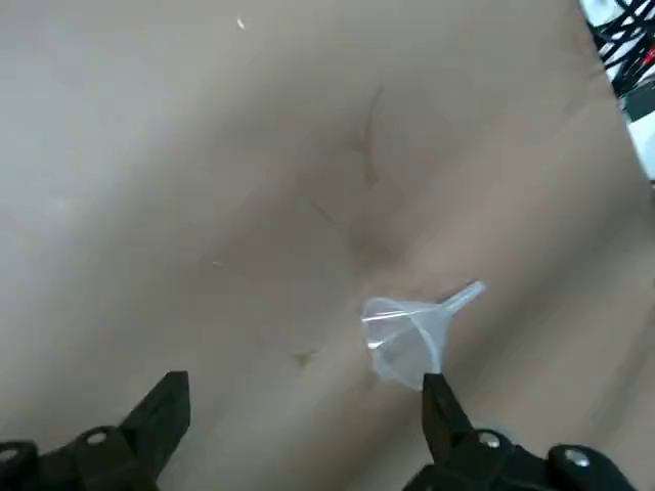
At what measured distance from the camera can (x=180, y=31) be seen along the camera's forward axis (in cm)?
26.1

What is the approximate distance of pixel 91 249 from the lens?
284 millimetres

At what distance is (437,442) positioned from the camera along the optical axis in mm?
117

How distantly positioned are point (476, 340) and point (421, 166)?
0.207m

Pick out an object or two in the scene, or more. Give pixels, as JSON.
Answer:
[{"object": "glass funnel", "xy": [415, 331]}]

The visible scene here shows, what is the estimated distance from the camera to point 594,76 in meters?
0.376

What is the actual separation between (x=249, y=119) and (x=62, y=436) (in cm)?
29.4

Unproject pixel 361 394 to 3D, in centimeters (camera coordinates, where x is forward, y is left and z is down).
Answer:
(40.4, -3.3, 14.6)

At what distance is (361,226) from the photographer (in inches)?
13.68

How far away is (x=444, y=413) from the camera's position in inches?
4.32

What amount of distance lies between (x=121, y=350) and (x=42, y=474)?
24.2 cm

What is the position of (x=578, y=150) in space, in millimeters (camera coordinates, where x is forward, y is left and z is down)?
(398, -252, -101)

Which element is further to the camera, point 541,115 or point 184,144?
point 541,115

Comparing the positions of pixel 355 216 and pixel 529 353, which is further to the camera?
pixel 529 353

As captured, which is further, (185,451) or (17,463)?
(185,451)

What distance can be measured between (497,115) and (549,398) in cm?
36.8

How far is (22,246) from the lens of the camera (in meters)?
0.270

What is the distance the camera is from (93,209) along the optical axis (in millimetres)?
277
